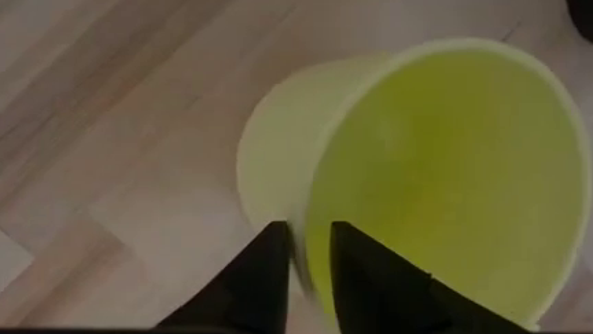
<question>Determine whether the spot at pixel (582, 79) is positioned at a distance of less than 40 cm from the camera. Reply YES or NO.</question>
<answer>YES</answer>
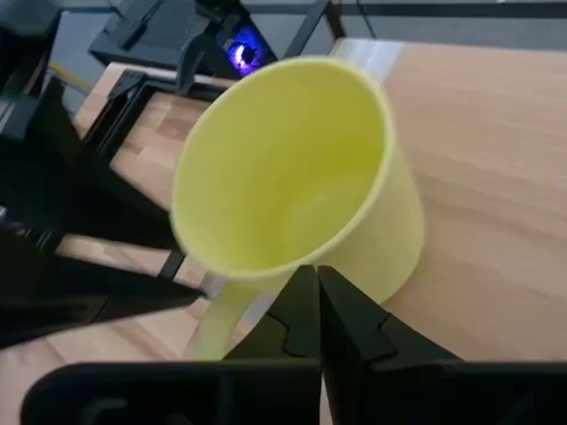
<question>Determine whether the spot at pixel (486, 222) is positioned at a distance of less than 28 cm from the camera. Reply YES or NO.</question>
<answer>YES</answer>
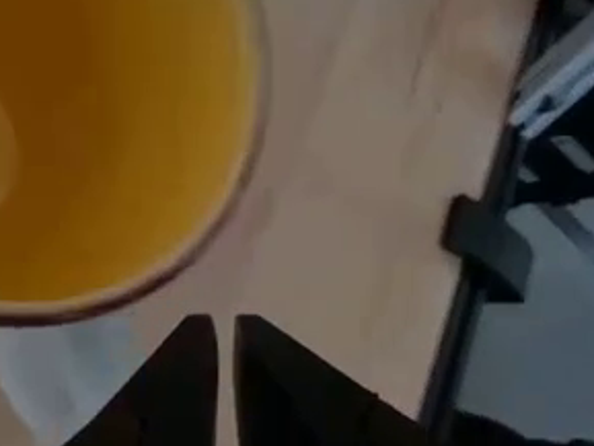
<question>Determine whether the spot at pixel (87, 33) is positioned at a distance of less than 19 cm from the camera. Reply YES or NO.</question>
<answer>YES</answer>
